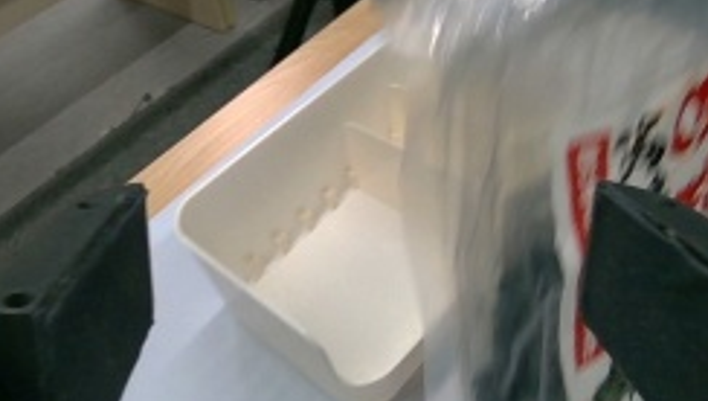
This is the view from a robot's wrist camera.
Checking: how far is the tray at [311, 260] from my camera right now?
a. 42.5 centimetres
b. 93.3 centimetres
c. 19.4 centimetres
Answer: a
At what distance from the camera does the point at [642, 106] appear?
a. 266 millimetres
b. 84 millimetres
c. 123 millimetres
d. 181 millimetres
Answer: d
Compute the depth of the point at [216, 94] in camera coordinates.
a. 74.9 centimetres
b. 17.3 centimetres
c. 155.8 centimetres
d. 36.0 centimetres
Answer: c
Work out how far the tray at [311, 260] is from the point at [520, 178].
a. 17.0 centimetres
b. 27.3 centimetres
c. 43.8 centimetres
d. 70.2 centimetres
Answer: b
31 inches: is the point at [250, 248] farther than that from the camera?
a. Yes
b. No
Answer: b
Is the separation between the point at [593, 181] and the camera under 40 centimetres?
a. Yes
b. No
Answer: a
